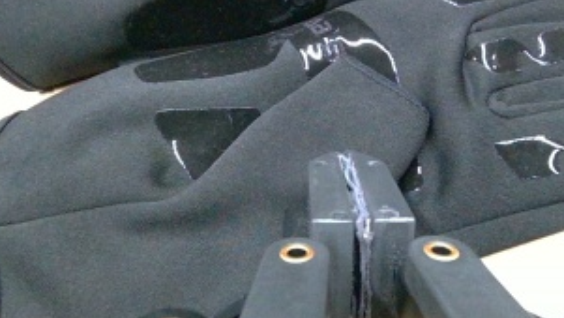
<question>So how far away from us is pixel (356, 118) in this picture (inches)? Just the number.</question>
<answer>4.7</answer>
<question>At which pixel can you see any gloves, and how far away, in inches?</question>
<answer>(222, 120), 4.8 inches</answer>
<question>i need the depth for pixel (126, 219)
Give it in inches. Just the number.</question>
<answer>4.3</answer>
